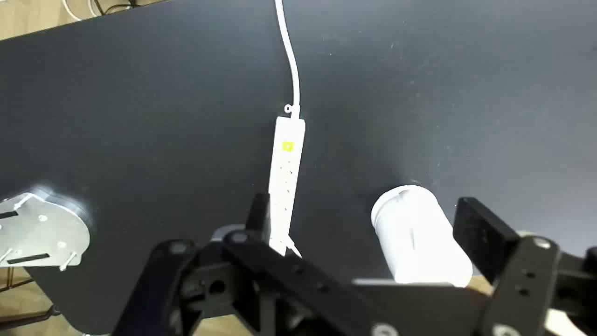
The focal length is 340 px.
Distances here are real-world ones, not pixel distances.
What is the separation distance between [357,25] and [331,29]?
4.2cm

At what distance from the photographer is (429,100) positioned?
59.6cm

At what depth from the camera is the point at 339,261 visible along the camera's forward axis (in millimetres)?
774

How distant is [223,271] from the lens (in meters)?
0.112

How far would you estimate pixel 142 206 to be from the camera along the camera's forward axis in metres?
0.689

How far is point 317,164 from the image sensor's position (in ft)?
2.140

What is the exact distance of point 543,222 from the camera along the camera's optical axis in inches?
28.82

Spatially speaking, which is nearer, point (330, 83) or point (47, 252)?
point (330, 83)

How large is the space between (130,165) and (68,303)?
43.9cm

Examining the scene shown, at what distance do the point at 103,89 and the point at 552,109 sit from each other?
2.559 ft

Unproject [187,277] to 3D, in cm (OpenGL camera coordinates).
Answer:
(-3.2, -3.1, -9.8)

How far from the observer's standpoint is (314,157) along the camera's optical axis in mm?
644

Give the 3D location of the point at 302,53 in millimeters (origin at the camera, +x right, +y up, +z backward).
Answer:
(3, 189, -553)

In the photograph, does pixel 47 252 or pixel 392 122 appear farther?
pixel 47 252

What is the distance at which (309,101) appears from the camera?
23.30 inches

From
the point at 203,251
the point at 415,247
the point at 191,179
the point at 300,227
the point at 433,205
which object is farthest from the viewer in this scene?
the point at 300,227

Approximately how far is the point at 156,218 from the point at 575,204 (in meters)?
0.869
